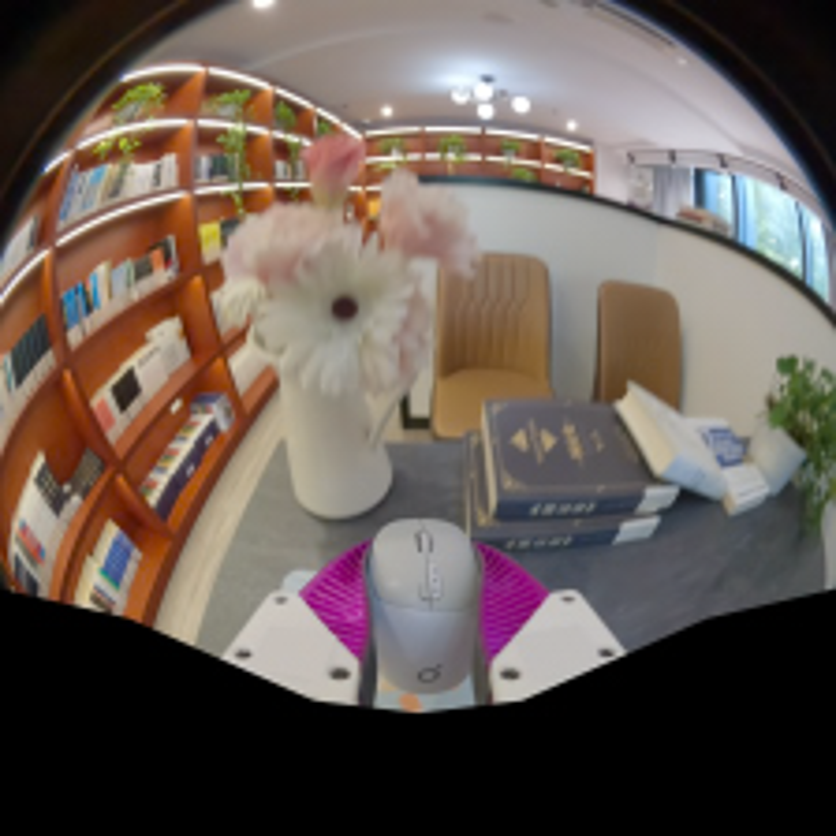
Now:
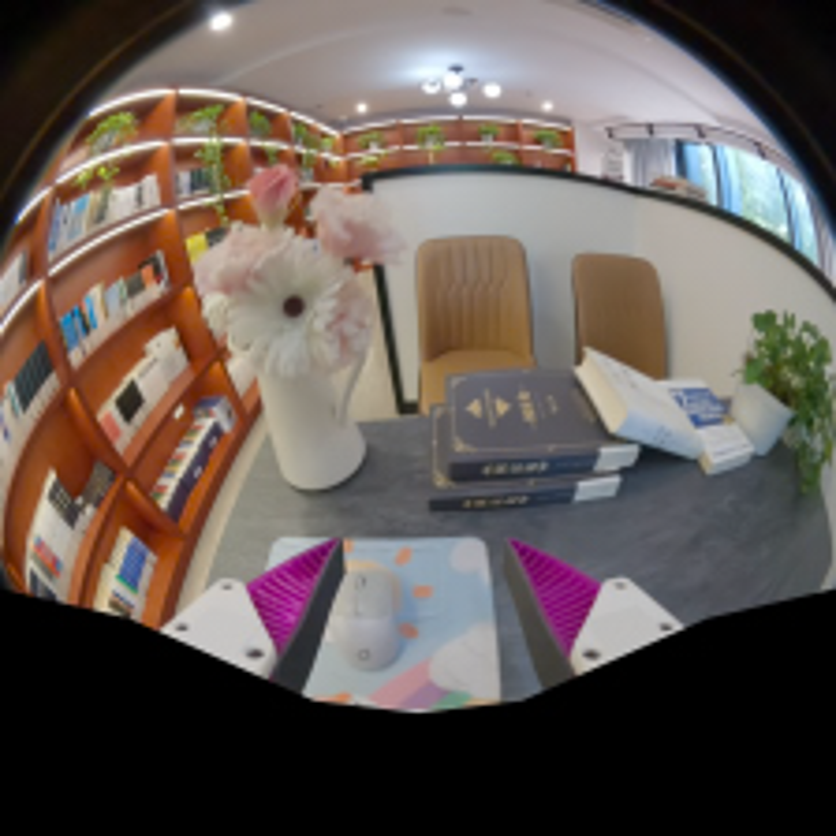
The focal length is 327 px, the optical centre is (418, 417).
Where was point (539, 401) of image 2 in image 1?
[584, 436]
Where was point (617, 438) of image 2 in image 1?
[660, 480]
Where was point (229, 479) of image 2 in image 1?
[223, 480]
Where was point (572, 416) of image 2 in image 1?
[617, 454]
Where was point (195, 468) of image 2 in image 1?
[188, 466]
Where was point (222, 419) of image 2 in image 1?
[219, 417]
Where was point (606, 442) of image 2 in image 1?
[649, 483]
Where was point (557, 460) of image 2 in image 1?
[604, 502]
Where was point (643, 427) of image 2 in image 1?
[685, 469]
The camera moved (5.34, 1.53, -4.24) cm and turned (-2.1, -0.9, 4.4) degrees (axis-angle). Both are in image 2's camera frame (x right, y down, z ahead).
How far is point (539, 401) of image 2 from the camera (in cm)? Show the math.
Same point in image 1: (584, 436)
Lens distortion: too large to triangulate
Depth ≈ 40.3 cm
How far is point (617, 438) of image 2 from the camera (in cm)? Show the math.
Same point in image 1: (660, 480)
Lens distortion: too large to triangulate
Depth ≈ 34.1 cm
